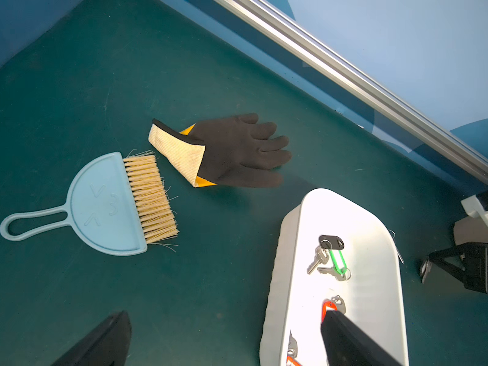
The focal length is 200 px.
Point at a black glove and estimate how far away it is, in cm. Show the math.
Pixel: (224, 151)
Opposite edges: (162, 153), (281, 149)
Apparent size = √((281 - 162)² + (153 - 149)²) = 119 px
Physical size ≈ 18.0 cm
Distance from the camera = focal length × physical size / apparent size = 200 × 18.0 / 119 = 30.3 cm
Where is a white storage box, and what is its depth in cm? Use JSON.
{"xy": [326, 215], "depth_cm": 29.9}
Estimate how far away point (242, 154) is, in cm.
29.7
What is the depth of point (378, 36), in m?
0.394
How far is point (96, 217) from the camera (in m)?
0.220
